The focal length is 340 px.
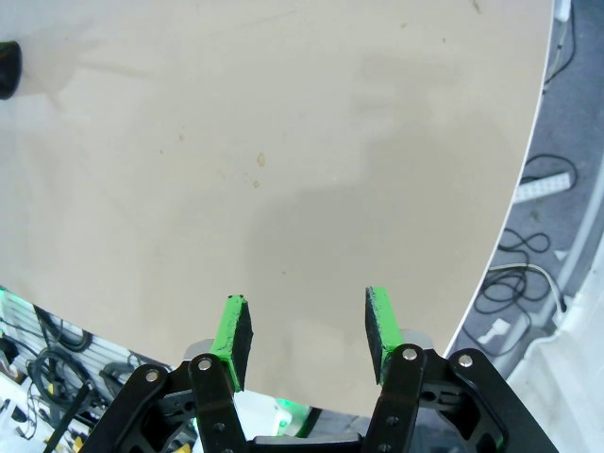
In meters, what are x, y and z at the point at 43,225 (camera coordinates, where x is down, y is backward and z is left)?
(-0.011, -0.354, 0.335)

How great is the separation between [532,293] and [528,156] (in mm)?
581

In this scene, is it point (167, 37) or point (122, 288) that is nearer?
point (167, 37)

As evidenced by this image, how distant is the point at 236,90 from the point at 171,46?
0.077 metres

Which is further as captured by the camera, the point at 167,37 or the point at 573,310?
the point at 573,310

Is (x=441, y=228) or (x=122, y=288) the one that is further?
(x=122, y=288)

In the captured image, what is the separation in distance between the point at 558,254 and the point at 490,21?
4.296 ft

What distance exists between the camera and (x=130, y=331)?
0.392 m

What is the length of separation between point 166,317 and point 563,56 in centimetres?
143.7

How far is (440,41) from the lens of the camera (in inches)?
8.92

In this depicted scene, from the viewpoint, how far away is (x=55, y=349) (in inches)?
26.04

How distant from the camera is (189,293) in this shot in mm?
350

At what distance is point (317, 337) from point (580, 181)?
1.305m

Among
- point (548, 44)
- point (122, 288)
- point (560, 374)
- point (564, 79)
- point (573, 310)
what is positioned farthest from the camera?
point (573, 310)

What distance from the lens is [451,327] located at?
0.323 meters

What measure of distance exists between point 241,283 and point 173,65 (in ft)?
0.714

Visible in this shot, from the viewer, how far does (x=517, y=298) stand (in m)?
1.226

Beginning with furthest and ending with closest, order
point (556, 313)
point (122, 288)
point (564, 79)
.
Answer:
1. point (556, 313)
2. point (564, 79)
3. point (122, 288)

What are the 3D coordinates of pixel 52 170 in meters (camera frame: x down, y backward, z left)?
(-0.074, -0.322, 0.294)

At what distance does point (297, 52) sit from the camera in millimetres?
247

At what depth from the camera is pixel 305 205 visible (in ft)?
0.968

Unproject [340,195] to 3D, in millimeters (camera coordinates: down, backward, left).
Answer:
(-32, -288, -32)

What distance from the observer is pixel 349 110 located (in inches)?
10.23
